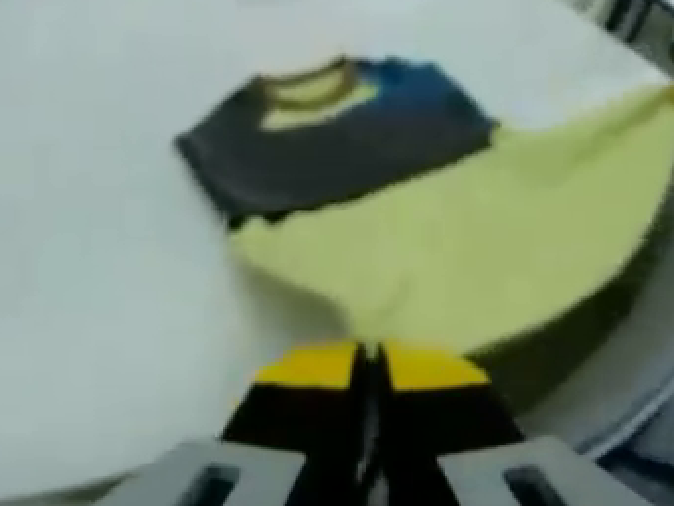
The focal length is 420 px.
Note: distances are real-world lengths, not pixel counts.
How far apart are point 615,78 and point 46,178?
2.907ft

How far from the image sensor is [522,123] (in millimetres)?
489

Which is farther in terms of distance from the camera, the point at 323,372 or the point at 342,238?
the point at 342,238

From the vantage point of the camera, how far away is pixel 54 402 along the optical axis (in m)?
0.26

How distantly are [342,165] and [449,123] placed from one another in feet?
0.47

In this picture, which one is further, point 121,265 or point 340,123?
point 340,123

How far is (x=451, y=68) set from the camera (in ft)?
1.77

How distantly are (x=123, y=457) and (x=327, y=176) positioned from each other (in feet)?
0.98

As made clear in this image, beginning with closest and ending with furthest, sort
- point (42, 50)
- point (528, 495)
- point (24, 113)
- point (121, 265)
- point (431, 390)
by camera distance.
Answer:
point (528, 495)
point (431, 390)
point (121, 265)
point (24, 113)
point (42, 50)

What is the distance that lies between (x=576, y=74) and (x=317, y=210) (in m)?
0.54

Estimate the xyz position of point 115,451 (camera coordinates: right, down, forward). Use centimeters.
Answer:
(-15.8, 15.2, 25.1)

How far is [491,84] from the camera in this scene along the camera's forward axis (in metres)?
0.53

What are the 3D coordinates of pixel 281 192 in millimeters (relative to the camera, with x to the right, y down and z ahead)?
(-50, -53, 372)

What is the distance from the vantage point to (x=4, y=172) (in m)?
0.36

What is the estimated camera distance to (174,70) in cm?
48.0

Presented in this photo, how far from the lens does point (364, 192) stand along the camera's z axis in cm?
37.0

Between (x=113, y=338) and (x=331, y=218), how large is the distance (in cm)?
20.6

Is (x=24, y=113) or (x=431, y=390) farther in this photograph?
(x=24, y=113)

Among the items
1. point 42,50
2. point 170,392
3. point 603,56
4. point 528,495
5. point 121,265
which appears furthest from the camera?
point 603,56

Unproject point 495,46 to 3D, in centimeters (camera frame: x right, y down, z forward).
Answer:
(26.0, -33.0, 59.2)

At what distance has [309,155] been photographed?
0.40 m

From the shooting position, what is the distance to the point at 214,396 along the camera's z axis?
11.25 inches

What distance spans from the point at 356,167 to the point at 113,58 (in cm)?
39.3
